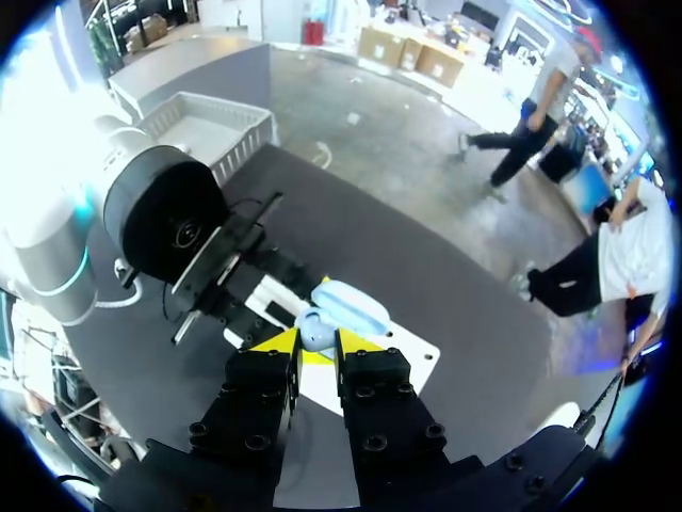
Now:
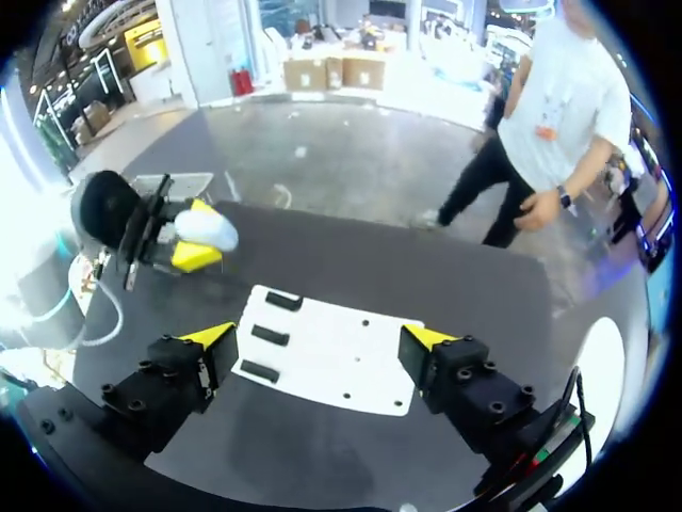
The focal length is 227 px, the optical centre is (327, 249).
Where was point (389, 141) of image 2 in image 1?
[443, 140]
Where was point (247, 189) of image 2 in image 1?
[288, 136]
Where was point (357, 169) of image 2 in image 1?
[404, 155]
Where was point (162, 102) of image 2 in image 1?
[225, 30]
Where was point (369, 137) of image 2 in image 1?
[424, 128]
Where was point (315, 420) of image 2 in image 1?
[303, 415]
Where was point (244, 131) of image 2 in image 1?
[301, 80]
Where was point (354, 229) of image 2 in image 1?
[405, 226]
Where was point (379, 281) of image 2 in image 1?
[414, 290]
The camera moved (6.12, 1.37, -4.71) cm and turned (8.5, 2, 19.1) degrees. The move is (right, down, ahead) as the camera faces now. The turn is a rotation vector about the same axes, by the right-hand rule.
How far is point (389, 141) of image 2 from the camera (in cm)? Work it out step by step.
Same point in image 1: (443, 140)
Lens distortion: too large to triangulate
Depth ~ 181.0 cm
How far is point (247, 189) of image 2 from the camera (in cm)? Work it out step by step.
Same point in image 1: (288, 136)
Lens distortion: too large to triangulate
Depth ~ 156.7 cm
